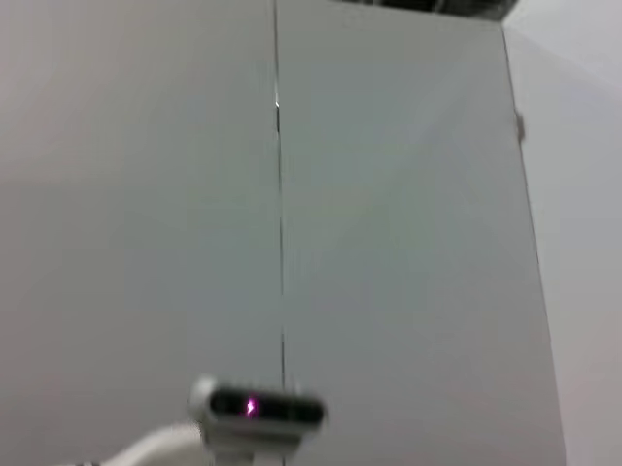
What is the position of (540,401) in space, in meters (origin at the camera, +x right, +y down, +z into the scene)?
(0.320, 0.240, 0.851)

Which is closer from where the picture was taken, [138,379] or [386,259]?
[138,379]

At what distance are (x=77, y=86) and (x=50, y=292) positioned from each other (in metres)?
0.29

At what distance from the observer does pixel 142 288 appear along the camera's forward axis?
2.539ft

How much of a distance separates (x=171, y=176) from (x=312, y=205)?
205mm

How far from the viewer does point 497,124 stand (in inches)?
38.75

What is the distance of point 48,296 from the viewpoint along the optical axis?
2.442 ft

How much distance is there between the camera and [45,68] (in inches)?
32.67

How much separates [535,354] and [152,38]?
73.6cm

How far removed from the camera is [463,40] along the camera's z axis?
1020 mm

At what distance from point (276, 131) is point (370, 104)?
16.5 centimetres

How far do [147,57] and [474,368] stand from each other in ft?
2.15

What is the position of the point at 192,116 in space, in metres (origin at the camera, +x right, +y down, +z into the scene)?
(-0.182, -0.173, 0.862)

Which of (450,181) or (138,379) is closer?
(138,379)

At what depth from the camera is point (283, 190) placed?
862 mm

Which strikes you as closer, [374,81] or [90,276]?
[90,276]

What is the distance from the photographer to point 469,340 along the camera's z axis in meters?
0.86

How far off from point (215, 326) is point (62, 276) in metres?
0.20

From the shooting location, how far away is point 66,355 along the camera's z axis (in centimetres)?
73.0

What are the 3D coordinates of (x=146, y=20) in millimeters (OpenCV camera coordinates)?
(-257, -321, 891)

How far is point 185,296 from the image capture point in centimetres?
78.4
